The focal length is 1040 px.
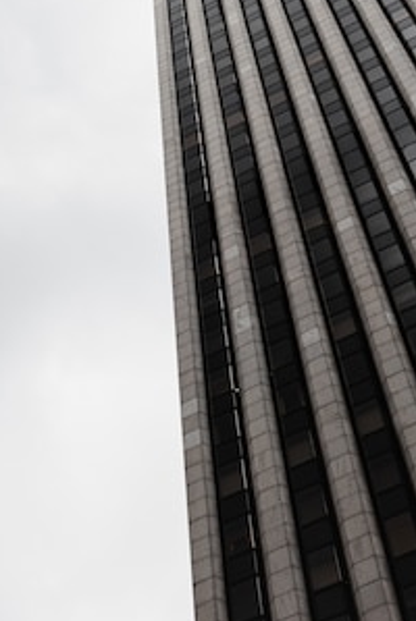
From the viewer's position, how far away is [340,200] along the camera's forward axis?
189 feet

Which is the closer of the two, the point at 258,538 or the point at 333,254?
the point at 258,538

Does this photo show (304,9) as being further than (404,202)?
Yes

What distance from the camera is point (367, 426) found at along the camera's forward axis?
150 ft

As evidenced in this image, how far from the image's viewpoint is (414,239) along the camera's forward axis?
5240 cm

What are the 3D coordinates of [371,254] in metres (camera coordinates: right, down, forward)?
(8.50, -2.92, 53.93)

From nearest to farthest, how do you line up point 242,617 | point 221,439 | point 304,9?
point 242,617 → point 221,439 → point 304,9

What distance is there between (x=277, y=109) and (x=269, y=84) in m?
3.62

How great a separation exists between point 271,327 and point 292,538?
14.0 meters

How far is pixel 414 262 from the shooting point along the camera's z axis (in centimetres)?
5153

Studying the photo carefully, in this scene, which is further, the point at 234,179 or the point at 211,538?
the point at 234,179

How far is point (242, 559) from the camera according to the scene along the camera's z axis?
44.0 meters

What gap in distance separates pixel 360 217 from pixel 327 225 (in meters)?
2.04

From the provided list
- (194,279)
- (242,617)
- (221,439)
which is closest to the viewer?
(242,617)

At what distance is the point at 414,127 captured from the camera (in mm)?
60417

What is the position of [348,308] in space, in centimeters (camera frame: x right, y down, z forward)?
(706, -11, 5209)

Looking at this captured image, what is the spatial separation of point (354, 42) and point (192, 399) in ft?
101

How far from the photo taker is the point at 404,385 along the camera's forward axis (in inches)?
1782

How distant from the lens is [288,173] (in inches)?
2478

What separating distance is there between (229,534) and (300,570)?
4.81 m

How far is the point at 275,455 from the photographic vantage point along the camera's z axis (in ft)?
153

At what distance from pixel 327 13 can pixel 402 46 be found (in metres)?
9.00

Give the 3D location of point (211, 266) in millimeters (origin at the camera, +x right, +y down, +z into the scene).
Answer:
(194, -2547, 60581)
